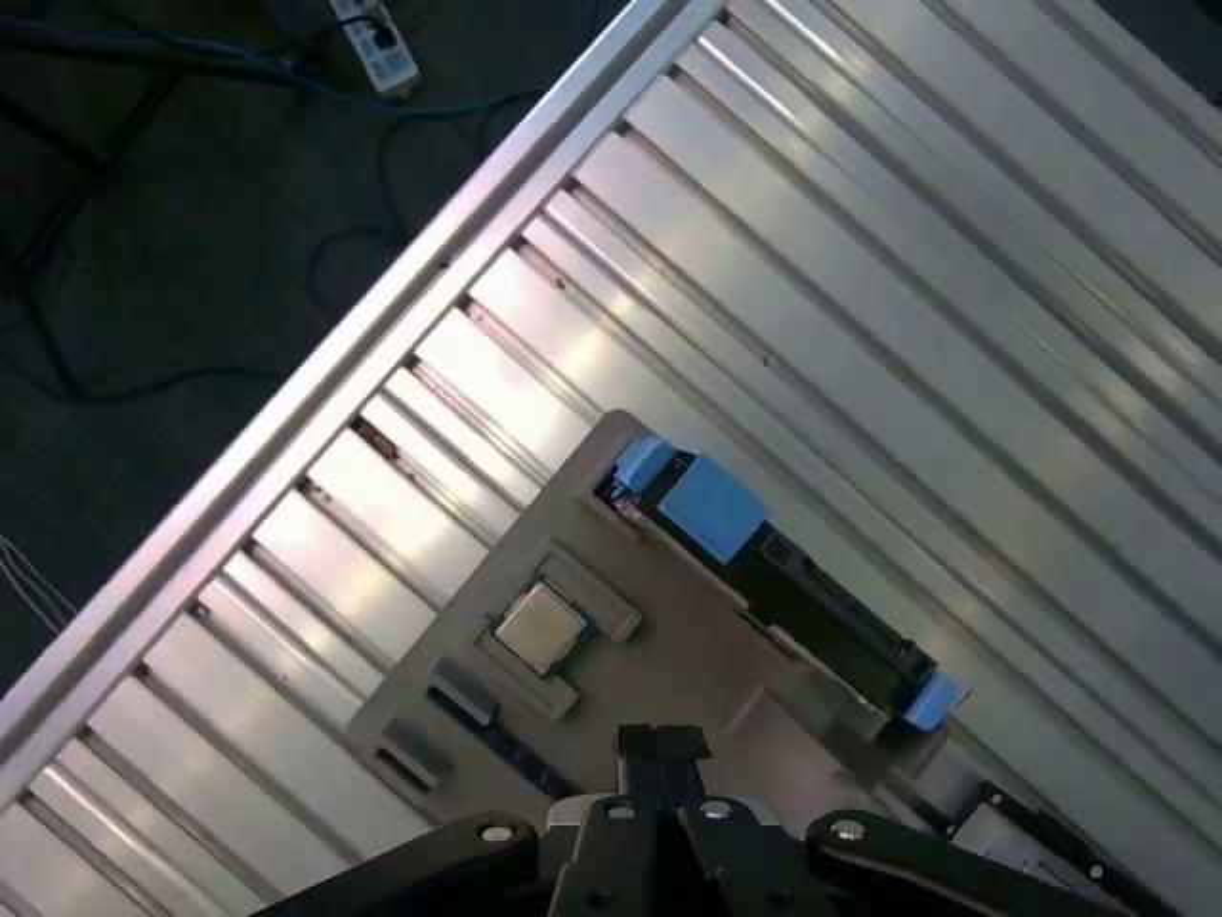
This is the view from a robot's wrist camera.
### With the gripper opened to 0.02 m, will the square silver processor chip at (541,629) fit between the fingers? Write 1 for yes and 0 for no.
0

